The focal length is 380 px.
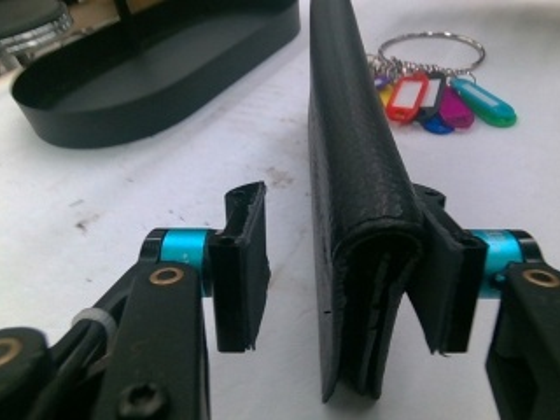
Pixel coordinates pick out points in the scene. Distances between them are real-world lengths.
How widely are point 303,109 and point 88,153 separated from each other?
0.520ft

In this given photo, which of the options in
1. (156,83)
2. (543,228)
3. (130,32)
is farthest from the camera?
(130,32)

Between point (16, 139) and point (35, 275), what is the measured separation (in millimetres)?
156

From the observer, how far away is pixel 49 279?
197 mm

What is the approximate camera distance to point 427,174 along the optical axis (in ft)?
0.716

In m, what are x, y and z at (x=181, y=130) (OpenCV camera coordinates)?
(-0.072, -0.059, 0.284)

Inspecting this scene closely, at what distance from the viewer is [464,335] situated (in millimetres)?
77

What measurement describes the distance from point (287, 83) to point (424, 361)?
244 mm

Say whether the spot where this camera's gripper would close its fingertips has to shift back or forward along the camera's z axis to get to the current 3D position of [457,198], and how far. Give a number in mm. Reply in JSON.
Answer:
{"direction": "forward", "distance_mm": 88}

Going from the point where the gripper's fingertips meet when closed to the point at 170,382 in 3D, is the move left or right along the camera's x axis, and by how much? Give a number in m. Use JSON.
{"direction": "left", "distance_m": 0.029}

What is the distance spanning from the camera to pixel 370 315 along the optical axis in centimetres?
9.0

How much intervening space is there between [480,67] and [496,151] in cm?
11.4

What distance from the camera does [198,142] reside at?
26.9 cm

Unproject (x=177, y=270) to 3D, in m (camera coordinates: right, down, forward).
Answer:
(-0.020, 0.012, 0.074)

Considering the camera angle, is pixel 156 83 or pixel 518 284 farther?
pixel 156 83

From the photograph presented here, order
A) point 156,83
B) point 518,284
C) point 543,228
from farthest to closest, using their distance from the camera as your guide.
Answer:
1. point 156,83
2. point 543,228
3. point 518,284

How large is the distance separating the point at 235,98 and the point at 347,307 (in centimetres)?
25.1

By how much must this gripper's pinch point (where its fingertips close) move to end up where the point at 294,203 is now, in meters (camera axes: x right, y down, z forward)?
(-0.006, -0.011, 0.101)

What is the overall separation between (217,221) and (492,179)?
15.6 centimetres

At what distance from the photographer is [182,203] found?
22.5cm

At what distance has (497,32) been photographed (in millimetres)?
343

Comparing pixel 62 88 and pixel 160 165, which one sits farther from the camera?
pixel 62 88

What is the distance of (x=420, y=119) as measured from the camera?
9.88 inches

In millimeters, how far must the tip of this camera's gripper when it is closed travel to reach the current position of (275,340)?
67

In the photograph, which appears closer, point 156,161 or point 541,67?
point 156,161

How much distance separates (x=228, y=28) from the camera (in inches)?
16.64

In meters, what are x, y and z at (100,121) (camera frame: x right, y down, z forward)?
(-0.121, -0.060, 0.263)
